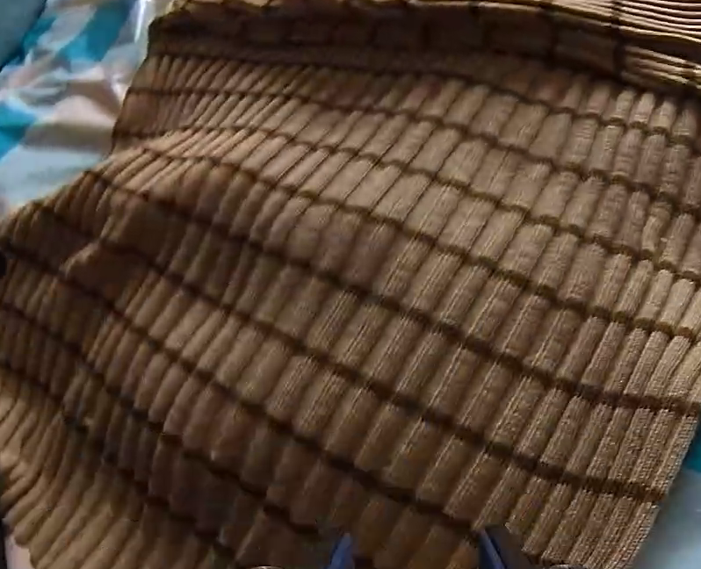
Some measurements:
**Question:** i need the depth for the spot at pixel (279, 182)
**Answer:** 270 mm

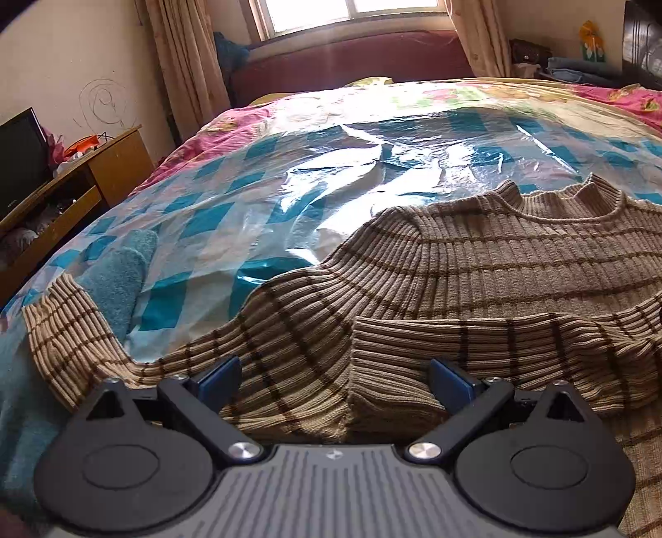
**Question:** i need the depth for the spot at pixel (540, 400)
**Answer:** 73 mm

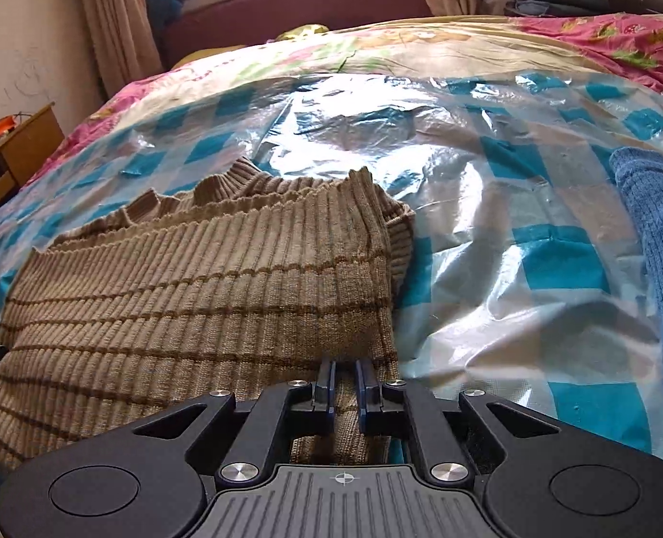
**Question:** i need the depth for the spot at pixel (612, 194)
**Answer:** 212 mm

